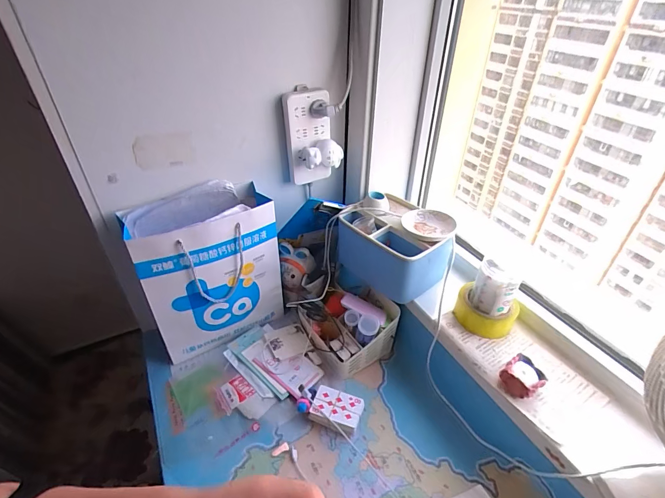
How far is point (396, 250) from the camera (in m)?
0.685
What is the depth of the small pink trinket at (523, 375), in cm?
55.9
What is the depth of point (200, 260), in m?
0.681
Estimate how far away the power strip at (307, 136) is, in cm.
72.9
